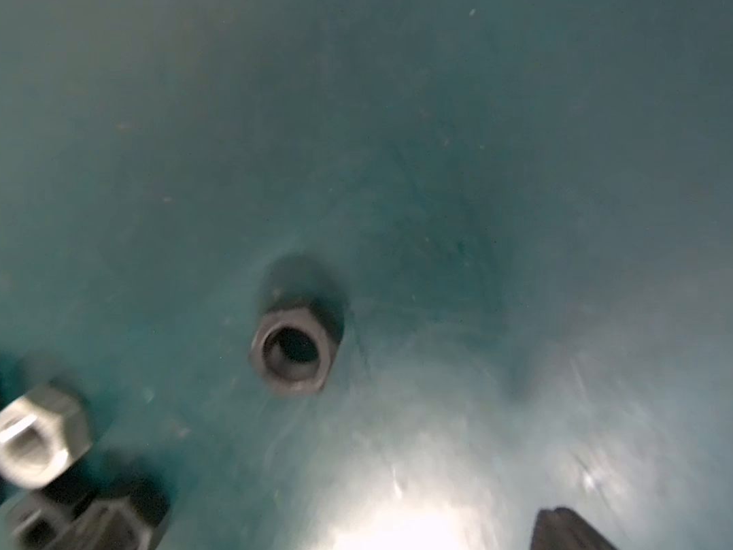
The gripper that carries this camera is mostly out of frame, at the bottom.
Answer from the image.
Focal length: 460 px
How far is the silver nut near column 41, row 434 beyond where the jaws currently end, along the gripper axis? around 4.0 cm
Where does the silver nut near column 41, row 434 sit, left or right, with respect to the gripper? left
